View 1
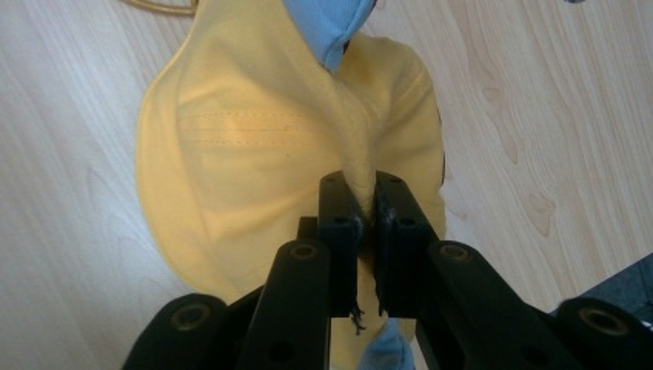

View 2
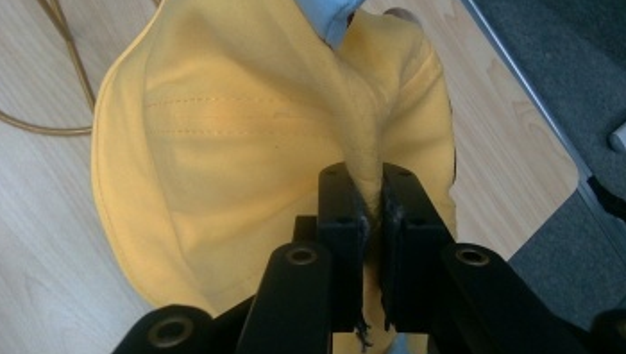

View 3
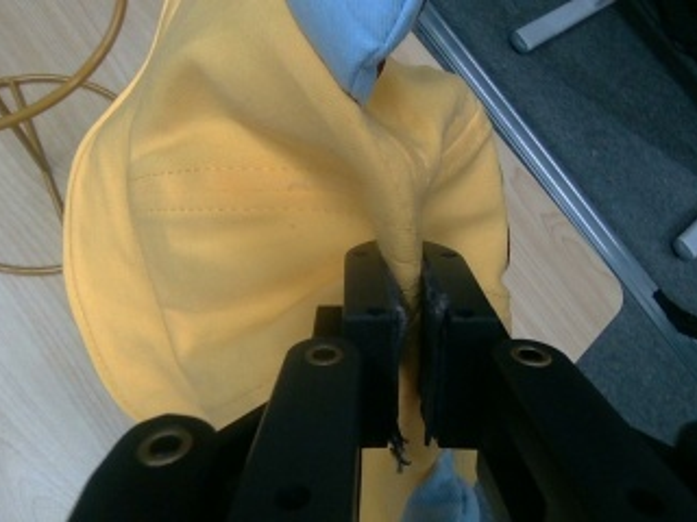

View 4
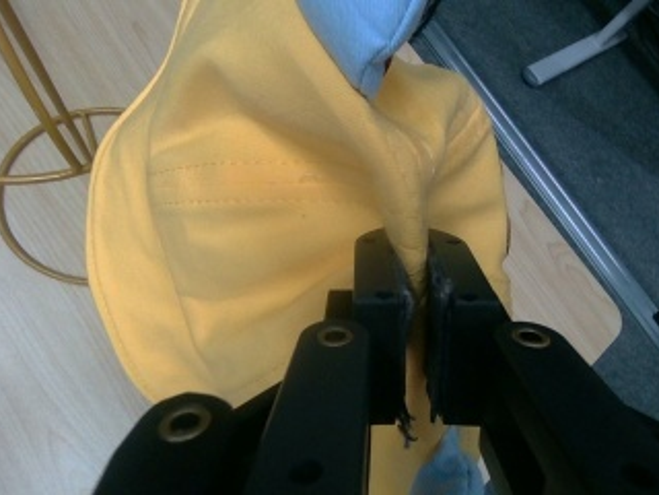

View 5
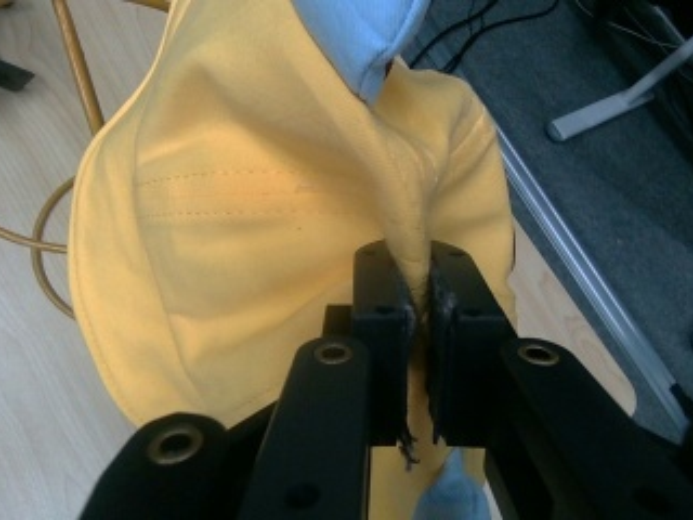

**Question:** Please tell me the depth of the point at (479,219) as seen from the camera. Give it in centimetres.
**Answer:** About 14.8 cm

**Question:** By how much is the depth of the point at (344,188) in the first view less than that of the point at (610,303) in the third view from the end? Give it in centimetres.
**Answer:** 35.8 cm

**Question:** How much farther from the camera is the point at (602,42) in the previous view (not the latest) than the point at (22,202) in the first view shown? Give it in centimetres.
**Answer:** 120.2 cm

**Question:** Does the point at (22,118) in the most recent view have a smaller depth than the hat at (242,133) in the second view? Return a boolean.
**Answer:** False

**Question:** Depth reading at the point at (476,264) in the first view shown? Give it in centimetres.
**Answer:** About 6.7 cm

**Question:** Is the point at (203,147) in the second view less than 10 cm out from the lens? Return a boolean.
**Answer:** False

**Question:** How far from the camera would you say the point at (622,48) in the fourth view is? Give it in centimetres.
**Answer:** About 149.1 cm

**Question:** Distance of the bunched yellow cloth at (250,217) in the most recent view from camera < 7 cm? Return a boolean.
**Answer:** False

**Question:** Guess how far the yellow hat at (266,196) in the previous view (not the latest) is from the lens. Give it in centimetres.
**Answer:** About 13.0 cm

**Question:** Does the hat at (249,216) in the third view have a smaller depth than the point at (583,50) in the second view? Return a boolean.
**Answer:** True

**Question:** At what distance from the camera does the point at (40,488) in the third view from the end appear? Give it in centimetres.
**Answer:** About 29.8 cm

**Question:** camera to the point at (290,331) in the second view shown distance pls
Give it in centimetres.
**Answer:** About 5.5 cm

